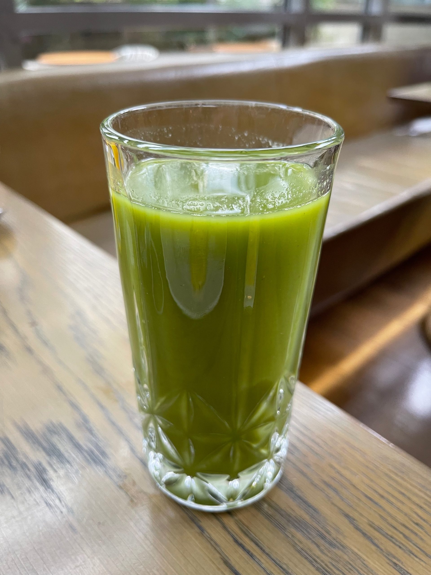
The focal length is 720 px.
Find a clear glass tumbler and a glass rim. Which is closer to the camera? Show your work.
Clear glass tumbler: pixel (219, 281), depth ≈ 24.7 cm
Glass rim: pixel (220, 152), depth ≈ 22.1 cm
Depths: 22.1 < 24.7
Closer: glass rim
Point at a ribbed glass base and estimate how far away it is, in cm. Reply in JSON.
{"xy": [217, 483], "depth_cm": 28.4}
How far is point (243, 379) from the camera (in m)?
0.271
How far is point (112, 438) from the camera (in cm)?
30.9
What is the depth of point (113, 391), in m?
0.333
